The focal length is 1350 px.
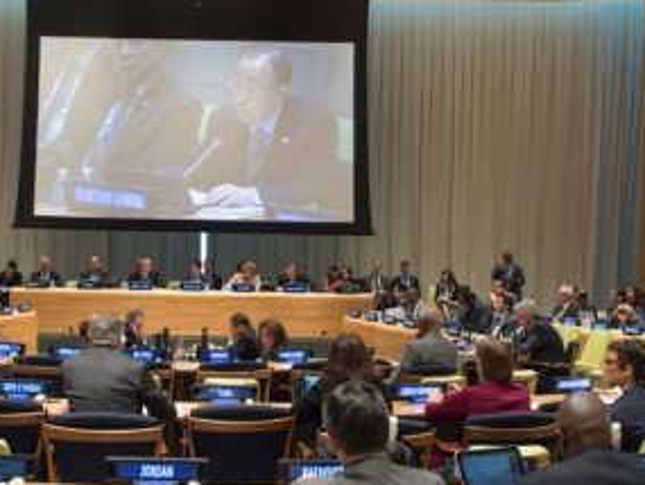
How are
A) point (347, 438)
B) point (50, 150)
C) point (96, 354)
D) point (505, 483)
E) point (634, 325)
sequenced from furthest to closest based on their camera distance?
1. point (50, 150)
2. point (634, 325)
3. point (96, 354)
4. point (505, 483)
5. point (347, 438)

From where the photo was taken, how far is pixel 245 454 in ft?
23.3

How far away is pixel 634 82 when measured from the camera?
24.2 meters

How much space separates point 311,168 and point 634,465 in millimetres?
18107

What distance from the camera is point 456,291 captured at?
1868 centimetres

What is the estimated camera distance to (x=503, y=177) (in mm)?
24907

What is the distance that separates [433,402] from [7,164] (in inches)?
726

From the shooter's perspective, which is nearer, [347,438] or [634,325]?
[347,438]

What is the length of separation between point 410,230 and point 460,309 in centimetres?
874

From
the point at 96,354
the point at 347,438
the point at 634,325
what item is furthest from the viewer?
the point at 634,325

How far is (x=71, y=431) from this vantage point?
643 cm

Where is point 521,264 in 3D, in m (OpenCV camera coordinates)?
(3.58, 0.39, 24.82)

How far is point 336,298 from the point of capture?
1966 cm

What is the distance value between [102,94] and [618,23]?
9.21 m

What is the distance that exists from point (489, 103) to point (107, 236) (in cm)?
747

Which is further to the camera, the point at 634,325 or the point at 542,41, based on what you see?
the point at 542,41

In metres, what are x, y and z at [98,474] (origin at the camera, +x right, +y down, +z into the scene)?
(-1.10, 1.14, 6.59)

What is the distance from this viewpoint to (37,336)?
62.7ft

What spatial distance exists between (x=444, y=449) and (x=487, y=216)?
18.0m

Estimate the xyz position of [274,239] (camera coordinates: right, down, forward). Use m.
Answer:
(-0.90, -0.06, 25.59)

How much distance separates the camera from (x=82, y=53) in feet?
72.7

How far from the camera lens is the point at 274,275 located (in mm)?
25801

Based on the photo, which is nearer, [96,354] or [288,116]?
[96,354]
